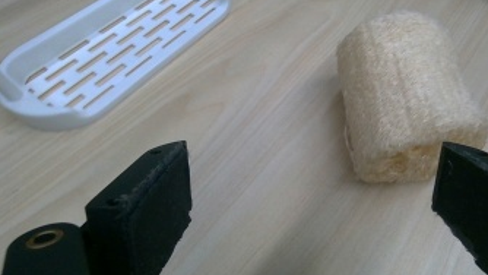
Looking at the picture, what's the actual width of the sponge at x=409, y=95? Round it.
about 6 centimetres

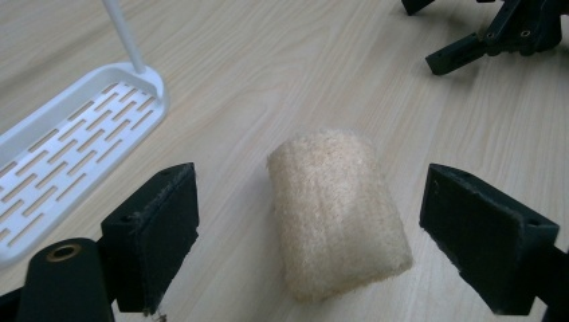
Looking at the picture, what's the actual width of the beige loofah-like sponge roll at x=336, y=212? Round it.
about 6 centimetres

